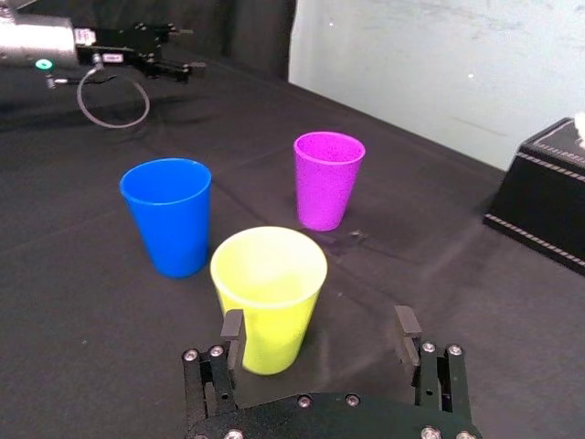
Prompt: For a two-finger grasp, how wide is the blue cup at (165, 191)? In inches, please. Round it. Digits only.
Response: 2

